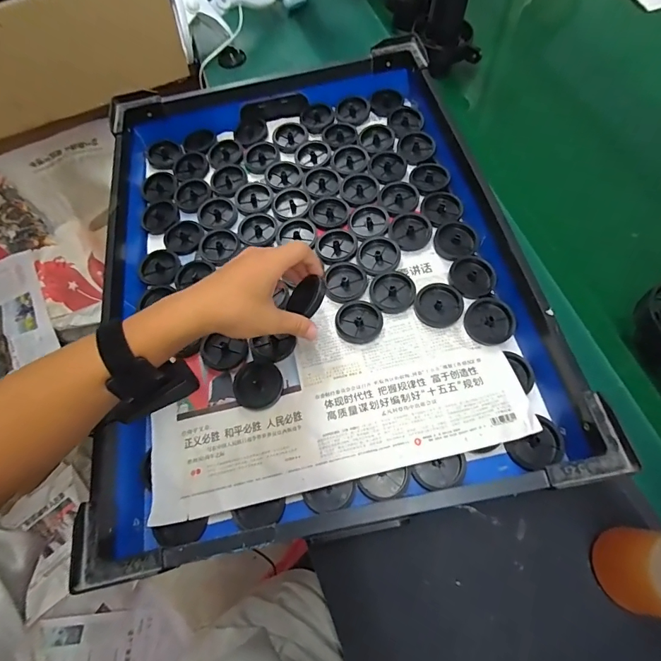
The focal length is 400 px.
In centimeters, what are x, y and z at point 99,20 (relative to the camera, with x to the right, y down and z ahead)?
(-43.0, -57.7, 73.8)

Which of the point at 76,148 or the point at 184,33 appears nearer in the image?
the point at 184,33

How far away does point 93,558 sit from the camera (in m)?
0.326

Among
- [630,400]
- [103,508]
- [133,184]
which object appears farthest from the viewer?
[133,184]

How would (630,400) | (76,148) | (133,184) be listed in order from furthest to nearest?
1. (76,148)
2. (133,184)
3. (630,400)

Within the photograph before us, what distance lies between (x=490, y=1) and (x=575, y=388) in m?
1.264

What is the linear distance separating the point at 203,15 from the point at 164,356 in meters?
0.718

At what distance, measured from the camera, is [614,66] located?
26.72 inches

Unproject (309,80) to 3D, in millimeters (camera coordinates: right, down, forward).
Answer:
(-32, -384, 612)

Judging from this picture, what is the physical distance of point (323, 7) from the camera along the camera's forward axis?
799mm

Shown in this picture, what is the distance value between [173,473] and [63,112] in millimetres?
844

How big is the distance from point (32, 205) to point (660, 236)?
1.214 meters

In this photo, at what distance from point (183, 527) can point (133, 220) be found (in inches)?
15.29

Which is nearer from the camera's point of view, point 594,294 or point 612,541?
point 612,541

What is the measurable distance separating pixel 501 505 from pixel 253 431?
0.255 metres

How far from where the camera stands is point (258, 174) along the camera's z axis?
580 mm

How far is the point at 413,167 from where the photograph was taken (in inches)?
21.79

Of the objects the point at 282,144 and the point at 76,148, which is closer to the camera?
the point at 282,144

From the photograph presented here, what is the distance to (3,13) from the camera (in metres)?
0.682

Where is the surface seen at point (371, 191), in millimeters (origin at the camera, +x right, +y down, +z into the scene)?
(56, -190, 542)

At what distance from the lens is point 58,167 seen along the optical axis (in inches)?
36.86

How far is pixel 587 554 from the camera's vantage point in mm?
362

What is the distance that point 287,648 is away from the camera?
435 millimetres
